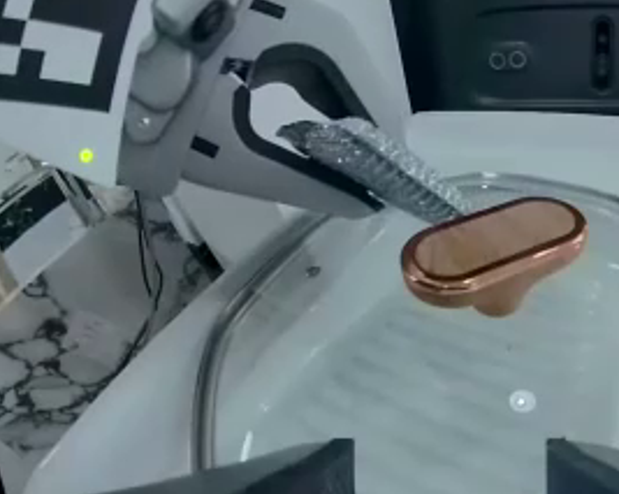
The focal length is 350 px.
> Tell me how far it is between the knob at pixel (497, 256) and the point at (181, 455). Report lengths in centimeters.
17.4 cm
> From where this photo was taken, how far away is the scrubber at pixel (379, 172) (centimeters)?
13.7 cm
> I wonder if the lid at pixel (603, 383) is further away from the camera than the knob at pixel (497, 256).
Yep
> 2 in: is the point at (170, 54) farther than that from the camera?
Yep
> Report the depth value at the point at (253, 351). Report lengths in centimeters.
20.8 cm
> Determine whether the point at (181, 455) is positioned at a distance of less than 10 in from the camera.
Yep
